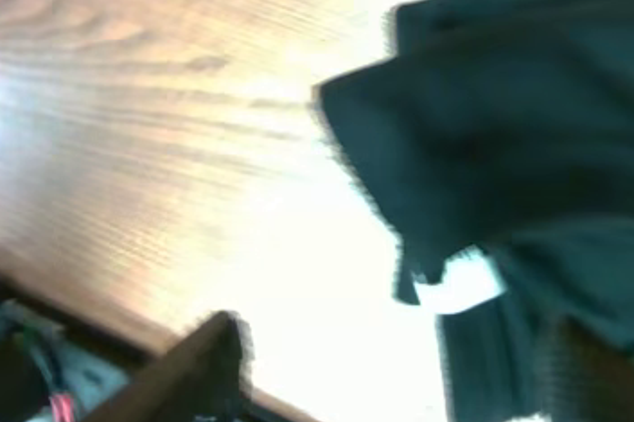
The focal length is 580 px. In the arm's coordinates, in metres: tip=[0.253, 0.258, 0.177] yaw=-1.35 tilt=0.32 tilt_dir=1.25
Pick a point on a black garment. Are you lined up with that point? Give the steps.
Black garment: at (609, 124)
Spot straight below the gripper: (502, 113)
Offset right in the picture ≈ 0.043 m
Offset up in the picture ≈ -0.003 m
Picture right, in the arm's axes = (cos(yaw), sin(yaw)) = (cos(-1.35), sin(-1.35)) = (0.219, -0.976)
Picture up, in the arm's axes = (-sin(yaw), cos(yaw)) = (0.976, 0.219)
Move = offset right × picture right + offset up × picture up = 0.043 × (0.219, -0.976) + (-0.003) × (0.976, 0.219) = (0.006, -0.043) m
Target = tip + move = (0.253, 0.258) + (0.006, -0.043) = (0.259, 0.215) m
Length of the move = √(0.006² + (-0.043)²) = 0.043 m
Lined up (within 0.02 m)? 0.043 ≥ 0.02, so no
